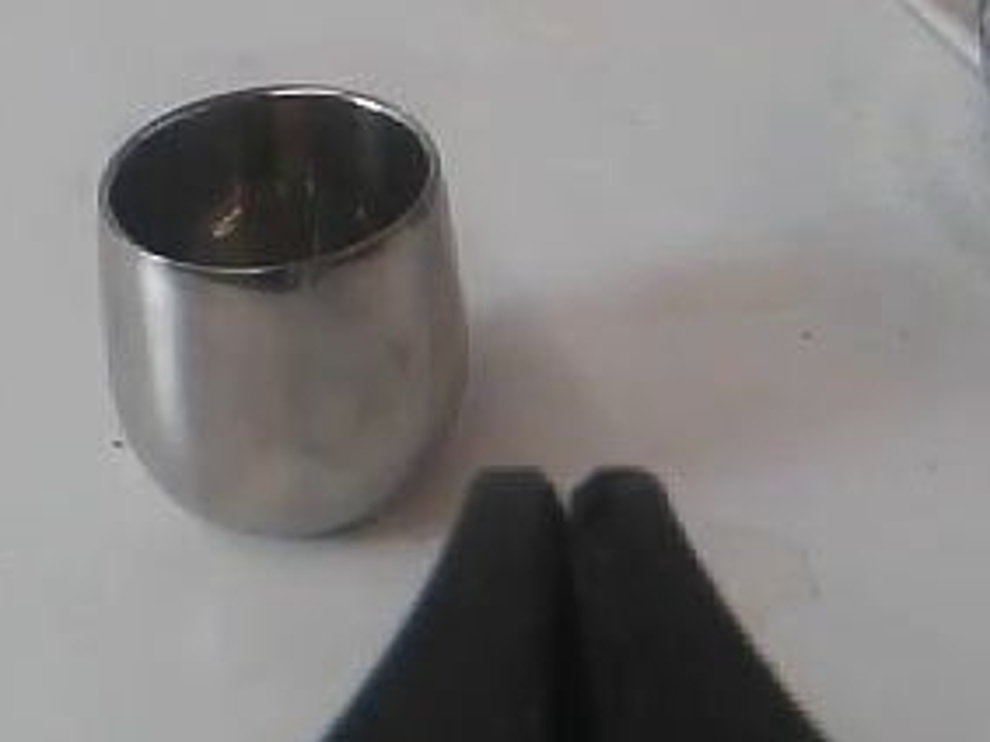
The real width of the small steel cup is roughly 7.0 cm.
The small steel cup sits 31.5 cm from the camera.
